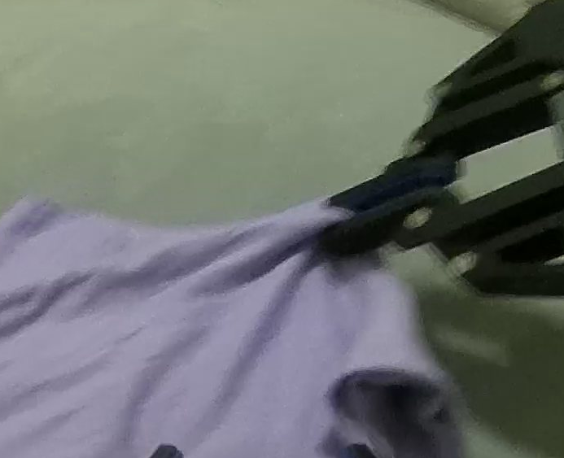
[request] Which object, the spot at (61,29) or the spot at (454,285), has more distance to the camera?
[reply] The spot at (61,29).
[request] Compare the depth of the spot at (82,226) and the spot at (277,128). Which is farther?
[reply] The spot at (277,128).
[request] Is it the spot at (26,233) or the spot at (34,295) that's farther from the camera?
[reply] The spot at (26,233).
[request] Say the depth of the spot at (545,432). (in m)
[reply] 0.200 meters.
[request] Find the real distance, not the image one, between the spot at (277,128) and the spot at (454,285). (in m)
[reply] 0.193 meters.
